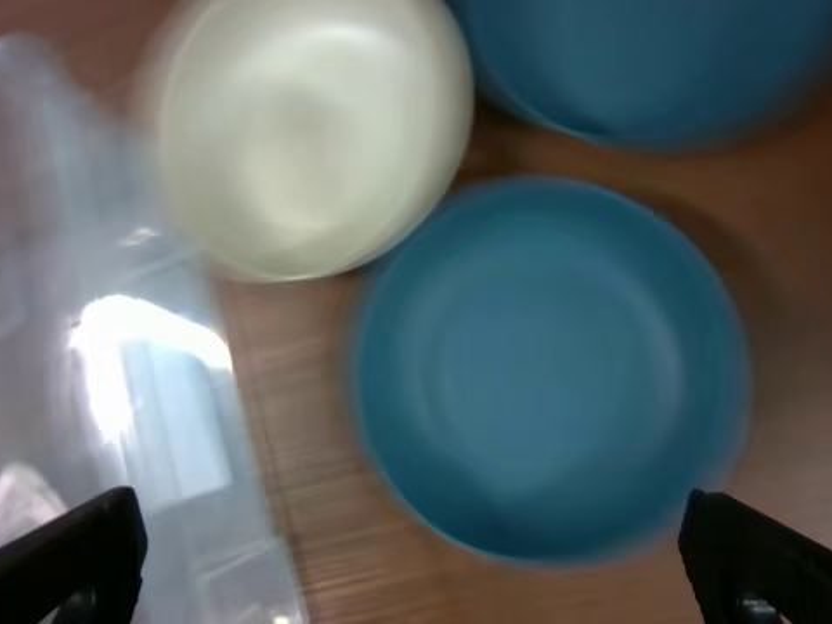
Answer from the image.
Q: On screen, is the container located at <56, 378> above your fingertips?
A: yes
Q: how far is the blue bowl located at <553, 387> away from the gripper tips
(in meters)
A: 0.248 meters
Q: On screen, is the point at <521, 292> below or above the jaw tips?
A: above
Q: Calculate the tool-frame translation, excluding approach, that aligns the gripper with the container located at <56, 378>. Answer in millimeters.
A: 280 millimeters to the left, then 150 millimeters down
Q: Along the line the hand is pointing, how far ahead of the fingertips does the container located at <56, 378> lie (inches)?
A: 11.2 inches
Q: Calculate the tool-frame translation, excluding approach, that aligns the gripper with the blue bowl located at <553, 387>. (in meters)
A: 0.073 meters to the right, then 0.107 meters down
